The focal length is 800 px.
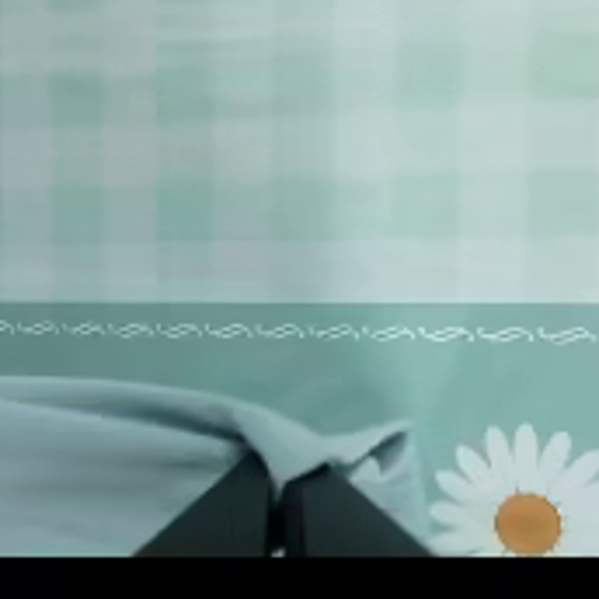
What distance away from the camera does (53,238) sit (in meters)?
0.541

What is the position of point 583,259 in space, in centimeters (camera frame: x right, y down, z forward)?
(16.3, -2.3, 46.7)

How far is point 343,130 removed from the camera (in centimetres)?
49.9

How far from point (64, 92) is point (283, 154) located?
0.522ft

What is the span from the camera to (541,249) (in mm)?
472

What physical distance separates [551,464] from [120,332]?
286 millimetres

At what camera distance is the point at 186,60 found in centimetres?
52.0

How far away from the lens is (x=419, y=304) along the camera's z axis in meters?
0.487

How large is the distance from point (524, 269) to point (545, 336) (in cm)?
4.1

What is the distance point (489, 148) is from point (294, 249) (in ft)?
0.435

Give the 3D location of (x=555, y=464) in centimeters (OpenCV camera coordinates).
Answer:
(14.9, 9.7, 47.1)

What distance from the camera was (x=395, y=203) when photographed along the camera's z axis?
1.615ft

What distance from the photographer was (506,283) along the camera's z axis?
1.563 feet

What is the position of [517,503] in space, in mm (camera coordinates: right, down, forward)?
(129, 121, 477)

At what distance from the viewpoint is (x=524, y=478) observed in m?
0.475

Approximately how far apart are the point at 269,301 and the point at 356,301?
56mm

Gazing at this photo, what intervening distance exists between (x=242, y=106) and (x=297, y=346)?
15.8 centimetres

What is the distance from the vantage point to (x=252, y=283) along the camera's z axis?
1.685 ft
